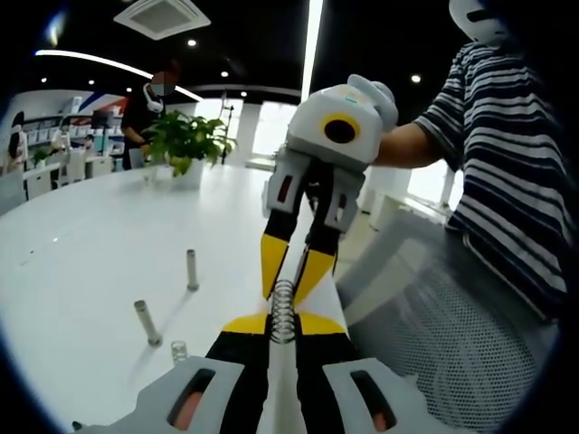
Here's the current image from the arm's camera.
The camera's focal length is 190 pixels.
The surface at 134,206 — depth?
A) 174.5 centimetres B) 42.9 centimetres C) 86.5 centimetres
B
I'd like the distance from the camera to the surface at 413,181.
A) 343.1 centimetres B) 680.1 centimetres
A
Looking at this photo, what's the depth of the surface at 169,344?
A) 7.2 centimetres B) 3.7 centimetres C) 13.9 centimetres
C
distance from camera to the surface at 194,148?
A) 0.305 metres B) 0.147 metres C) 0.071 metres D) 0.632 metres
D
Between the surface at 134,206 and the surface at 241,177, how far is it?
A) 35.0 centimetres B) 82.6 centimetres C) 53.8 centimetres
B
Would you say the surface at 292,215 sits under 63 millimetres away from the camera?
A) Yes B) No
B
